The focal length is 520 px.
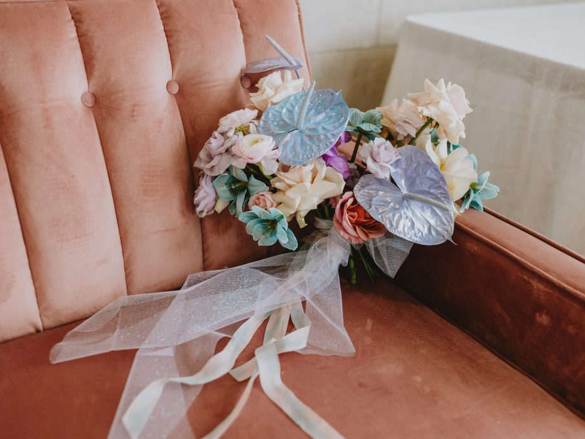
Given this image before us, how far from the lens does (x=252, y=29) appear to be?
953 millimetres

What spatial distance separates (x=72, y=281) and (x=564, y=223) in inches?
40.8

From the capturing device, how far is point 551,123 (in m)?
1.18

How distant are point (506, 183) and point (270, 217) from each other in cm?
74

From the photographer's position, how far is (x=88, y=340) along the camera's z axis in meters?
0.81

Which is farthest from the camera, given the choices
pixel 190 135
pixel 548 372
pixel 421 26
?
pixel 421 26

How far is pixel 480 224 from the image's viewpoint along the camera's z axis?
2.86 ft

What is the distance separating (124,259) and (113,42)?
35 centimetres

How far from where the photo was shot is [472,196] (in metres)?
0.91

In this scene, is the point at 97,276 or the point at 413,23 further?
the point at 413,23

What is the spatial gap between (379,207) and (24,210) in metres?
0.55

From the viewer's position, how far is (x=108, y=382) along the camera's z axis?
0.75 m

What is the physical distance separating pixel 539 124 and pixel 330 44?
597 mm

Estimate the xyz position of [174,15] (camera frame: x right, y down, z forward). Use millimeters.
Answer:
(-199, -344, 884)

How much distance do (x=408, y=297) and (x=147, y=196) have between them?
0.51 metres

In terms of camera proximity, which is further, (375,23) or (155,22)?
(375,23)

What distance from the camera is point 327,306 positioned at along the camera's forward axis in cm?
88

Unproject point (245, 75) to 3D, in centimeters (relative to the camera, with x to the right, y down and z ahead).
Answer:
(-9, -27, 96)

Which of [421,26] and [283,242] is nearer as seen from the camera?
[283,242]

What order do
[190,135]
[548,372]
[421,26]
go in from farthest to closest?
[421,26], [190,135], [548,372]

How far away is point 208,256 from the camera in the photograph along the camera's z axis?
38.4 inches

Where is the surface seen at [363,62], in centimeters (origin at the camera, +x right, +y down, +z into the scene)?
(21, -47, 155)

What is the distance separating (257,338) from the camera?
840 millimetres
